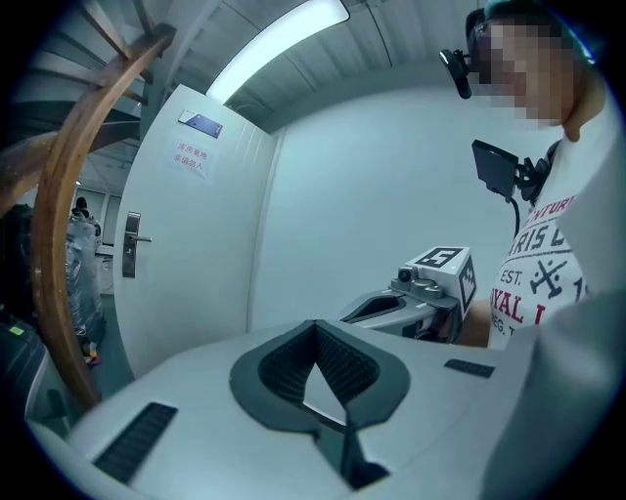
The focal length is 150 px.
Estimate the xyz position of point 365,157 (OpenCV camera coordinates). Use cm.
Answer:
(31.0, -55.7, 77.0)

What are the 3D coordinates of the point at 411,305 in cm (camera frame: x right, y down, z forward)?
(11.9, 6.7, 15.4)

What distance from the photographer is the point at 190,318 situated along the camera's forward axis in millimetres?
744

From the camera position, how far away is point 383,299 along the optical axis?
19.0cm

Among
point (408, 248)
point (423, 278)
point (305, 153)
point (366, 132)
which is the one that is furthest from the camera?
point (305, 153)

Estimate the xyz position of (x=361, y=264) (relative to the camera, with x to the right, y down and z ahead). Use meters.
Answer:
(0.252, 0.071, 0.749)

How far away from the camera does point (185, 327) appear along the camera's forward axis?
715 mm

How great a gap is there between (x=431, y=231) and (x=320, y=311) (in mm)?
731

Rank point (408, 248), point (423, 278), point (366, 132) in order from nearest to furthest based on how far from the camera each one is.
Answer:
point (423, 278) < point (408, 248) < point (366, 132)

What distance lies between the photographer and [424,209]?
61.6cm

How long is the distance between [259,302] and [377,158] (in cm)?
125.7

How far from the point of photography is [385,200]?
0.71 m

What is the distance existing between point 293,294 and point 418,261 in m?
0.82

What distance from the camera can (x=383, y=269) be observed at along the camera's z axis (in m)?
0.69

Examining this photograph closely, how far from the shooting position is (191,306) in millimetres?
754

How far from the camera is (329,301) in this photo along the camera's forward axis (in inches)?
31.99

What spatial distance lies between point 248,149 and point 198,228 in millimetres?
701

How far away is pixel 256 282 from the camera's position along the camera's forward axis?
3.568ft

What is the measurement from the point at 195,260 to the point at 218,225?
0.27 meters

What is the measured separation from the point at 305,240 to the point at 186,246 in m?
0.74

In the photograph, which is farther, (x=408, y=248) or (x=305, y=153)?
(x=305, y=153)

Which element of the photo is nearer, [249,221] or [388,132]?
[388,132]

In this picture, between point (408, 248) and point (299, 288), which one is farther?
point (299, 288)
